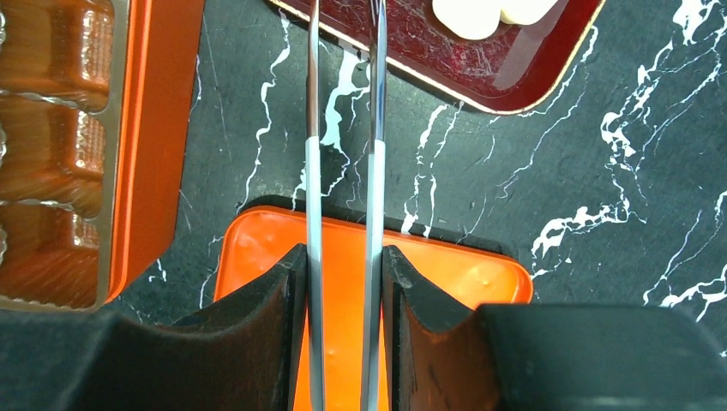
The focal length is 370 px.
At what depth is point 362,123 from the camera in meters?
0.205

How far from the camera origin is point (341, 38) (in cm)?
18.5

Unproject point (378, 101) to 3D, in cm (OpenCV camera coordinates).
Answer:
(0.5, -4.1, 14.1)

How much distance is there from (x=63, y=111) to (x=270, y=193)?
10.2cm

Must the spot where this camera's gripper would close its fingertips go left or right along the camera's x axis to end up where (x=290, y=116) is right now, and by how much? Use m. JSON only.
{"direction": "left", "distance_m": 0.032}

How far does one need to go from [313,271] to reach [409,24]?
13.8 centimetres

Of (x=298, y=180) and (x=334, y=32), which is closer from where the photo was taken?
(x=334, y=32)

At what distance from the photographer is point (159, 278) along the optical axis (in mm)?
224

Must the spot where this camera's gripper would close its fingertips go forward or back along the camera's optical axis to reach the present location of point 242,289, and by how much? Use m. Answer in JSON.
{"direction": "back", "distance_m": 0.053}

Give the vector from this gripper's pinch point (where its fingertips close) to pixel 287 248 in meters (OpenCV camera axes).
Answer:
(-0.038, 0.006, 0.072)

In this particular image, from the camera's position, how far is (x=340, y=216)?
220mm

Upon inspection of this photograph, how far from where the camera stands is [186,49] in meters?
0.175

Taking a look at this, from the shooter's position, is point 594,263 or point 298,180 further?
point 594,263

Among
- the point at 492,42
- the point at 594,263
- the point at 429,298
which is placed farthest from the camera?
the point at 594,263

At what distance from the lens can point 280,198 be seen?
21.4cm

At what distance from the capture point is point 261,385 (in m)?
0.071

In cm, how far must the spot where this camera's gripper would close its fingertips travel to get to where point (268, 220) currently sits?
7.9

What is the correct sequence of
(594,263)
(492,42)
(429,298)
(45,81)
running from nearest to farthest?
(429,298) → (45,81) → (492,42) → (594,263)

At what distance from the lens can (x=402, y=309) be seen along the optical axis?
0.272ft

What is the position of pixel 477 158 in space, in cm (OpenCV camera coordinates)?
(6.5, -2.9, 21.5)

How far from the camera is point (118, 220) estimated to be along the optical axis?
0.151m

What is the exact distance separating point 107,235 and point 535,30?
224 millimetres

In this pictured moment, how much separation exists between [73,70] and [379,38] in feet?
0.463

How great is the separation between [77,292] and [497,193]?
22.3cm

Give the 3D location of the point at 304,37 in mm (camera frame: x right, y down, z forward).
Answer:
(-31, -89, 190)

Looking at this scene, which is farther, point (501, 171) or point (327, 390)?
point (327, 390)

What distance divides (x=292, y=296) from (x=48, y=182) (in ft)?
0.463
